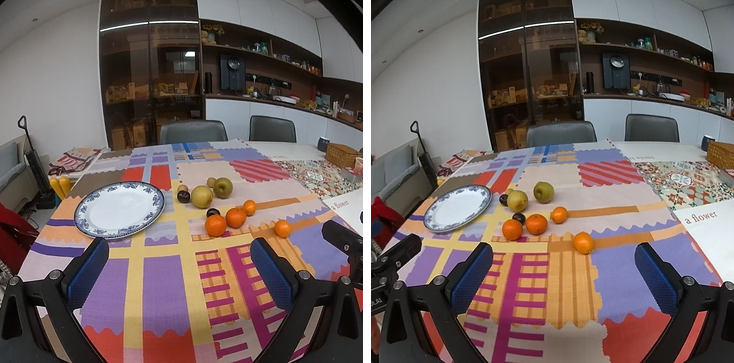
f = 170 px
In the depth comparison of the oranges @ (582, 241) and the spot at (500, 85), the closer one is the oranges @ (582, 241).
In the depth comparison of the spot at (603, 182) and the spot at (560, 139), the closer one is the spot at (603, 182).
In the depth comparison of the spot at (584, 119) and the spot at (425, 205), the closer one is the spot at (425, 205).
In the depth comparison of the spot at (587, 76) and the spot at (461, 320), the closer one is the spot at (461, 320).
